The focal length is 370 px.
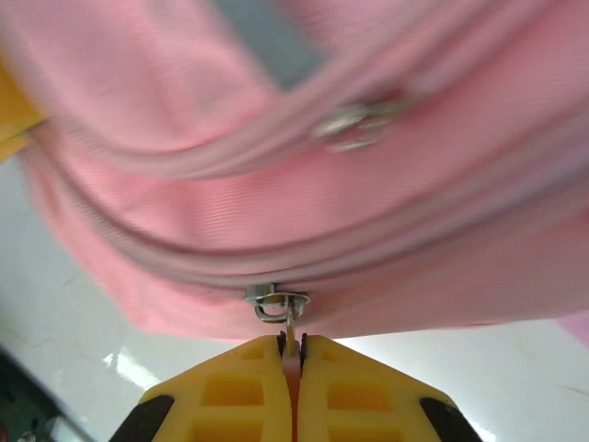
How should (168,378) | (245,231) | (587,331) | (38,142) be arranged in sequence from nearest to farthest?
(245,231) → (38,142) → (587,331) → (168,378)

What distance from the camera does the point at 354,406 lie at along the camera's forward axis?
72mm

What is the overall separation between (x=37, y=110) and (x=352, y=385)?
11.1 centimetres

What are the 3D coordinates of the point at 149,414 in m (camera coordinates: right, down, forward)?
(-0.023, 0.030, 0.058)

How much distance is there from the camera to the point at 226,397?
7.2cm

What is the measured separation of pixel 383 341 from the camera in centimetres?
19.7

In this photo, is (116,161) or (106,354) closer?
(116,161)

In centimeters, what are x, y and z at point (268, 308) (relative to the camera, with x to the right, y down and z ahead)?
(-0.7, 2.2, 9.6)

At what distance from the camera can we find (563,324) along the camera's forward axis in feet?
0.545

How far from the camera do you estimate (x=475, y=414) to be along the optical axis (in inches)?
7.20

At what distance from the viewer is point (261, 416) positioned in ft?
0.192

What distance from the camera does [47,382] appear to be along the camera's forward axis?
30.3 centimetres

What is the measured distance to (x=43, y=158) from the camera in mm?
119

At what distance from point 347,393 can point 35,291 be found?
31.8 centimetres

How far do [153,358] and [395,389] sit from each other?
234 mm

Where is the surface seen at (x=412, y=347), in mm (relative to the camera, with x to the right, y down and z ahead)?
(61, 65, 191)

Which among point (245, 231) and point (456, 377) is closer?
point (245, 231)

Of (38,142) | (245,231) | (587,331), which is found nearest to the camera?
(245,231)

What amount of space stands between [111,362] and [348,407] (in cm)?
25.9

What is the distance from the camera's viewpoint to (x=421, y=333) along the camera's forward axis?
18.9 cm

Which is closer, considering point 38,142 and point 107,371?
point 38,142

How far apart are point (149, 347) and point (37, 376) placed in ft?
0.433

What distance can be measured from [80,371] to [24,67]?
0.871 ft
